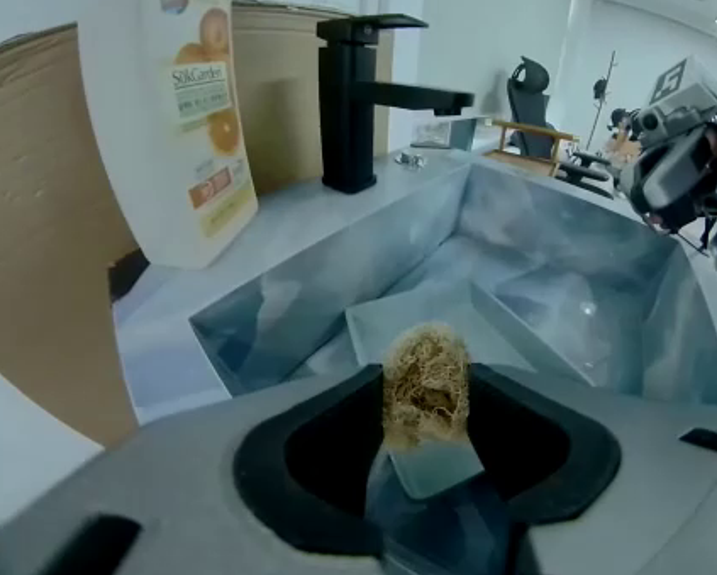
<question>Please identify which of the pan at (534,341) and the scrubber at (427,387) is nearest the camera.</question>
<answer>Should be the scrubber.</answer>
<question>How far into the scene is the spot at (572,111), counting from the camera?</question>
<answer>It's roughly 2.110 m from the lens.</answer>
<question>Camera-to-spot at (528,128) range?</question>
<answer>That's 0.737 m.</answer>
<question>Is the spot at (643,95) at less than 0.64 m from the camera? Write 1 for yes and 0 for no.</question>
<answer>0</answer>
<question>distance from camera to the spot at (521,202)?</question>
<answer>Estimated at 0.324 m.</answer>
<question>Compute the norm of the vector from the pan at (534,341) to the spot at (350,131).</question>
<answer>The distance is about 0.275 m.</answer>
